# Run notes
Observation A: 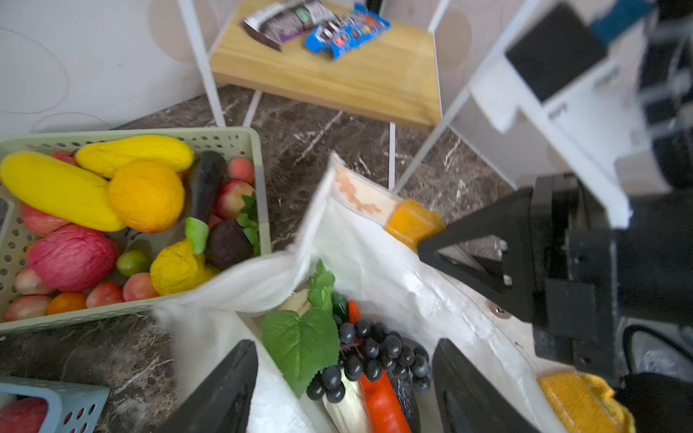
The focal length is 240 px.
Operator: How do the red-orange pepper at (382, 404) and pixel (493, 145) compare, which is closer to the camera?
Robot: The red-orange pepper at (382, 404)
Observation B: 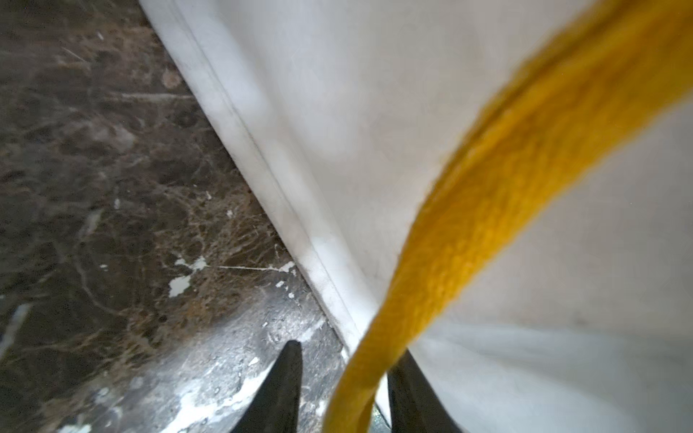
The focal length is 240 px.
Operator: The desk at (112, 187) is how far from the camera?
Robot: 4.3 inches
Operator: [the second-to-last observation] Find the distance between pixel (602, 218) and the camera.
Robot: 4.1 inches
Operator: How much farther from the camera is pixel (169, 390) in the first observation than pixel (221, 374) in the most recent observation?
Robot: 5.9 inches
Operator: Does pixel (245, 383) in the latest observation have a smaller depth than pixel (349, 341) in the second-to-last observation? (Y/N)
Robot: Y
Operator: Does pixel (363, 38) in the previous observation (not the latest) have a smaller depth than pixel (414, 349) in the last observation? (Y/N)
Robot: N
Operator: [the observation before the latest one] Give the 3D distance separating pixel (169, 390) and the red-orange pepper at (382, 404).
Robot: 9.6 inches
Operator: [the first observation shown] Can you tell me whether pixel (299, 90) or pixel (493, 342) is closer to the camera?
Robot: Pixel (493, 342)
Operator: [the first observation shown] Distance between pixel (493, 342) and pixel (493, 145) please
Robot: 19.9 inches
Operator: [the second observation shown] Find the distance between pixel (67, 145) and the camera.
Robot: 4.0 inches
